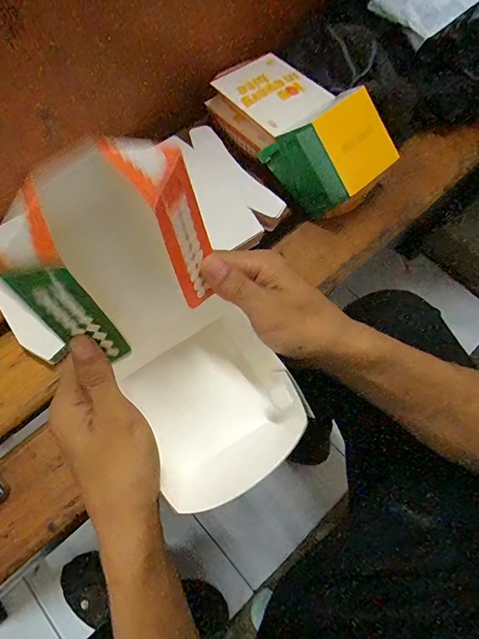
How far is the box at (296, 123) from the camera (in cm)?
45.0
